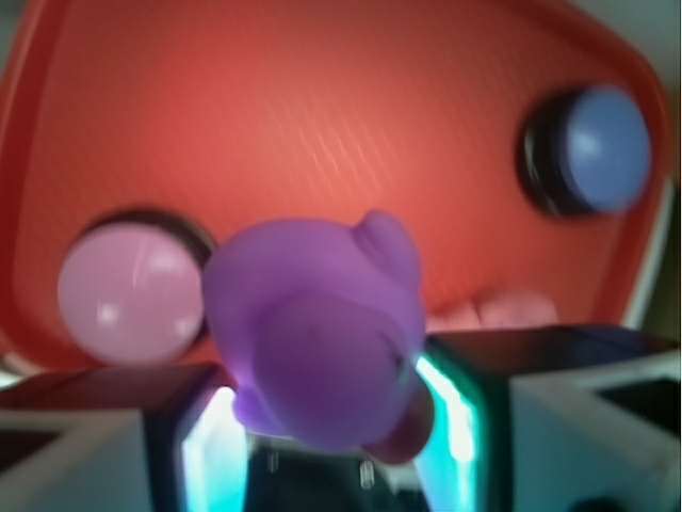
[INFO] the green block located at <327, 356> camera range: Green block not visible
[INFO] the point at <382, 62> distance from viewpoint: 7.7 inches
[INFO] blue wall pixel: Blue wall not visible
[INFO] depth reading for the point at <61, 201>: 7.1 inches
